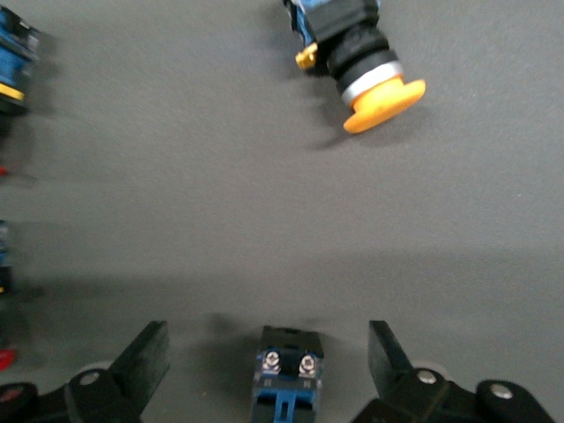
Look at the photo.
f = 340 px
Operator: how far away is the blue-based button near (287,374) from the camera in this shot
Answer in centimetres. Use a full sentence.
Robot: The blue-based button near (287,374) has a depth from the camera of 15.1 cm.
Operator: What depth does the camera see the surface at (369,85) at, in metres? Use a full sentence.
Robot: The distance between the lens and the surface at (369,85) is 0.145 m.
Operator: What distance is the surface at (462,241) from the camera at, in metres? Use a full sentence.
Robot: The surface at (462,241) is at a depth of 0.176 m.
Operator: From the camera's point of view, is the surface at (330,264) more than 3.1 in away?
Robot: yes
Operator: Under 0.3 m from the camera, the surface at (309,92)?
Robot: yes
